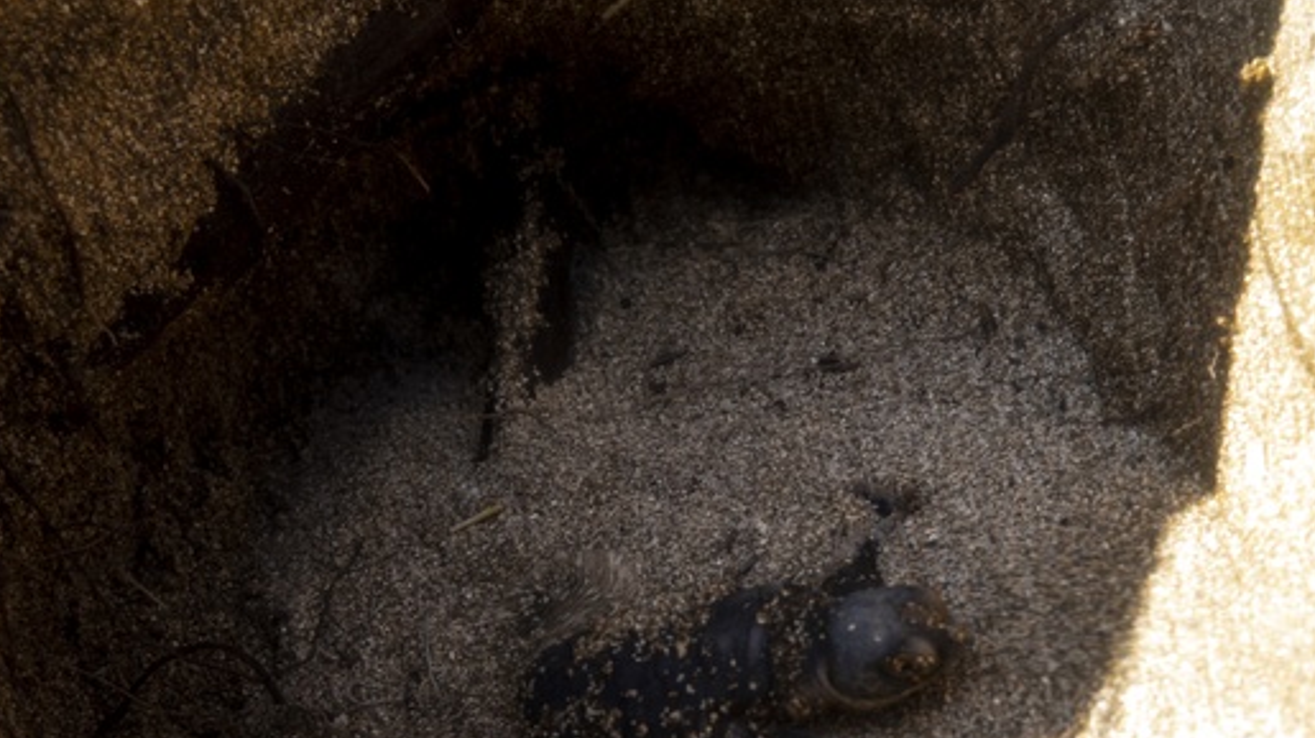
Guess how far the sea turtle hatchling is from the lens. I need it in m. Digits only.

0.260

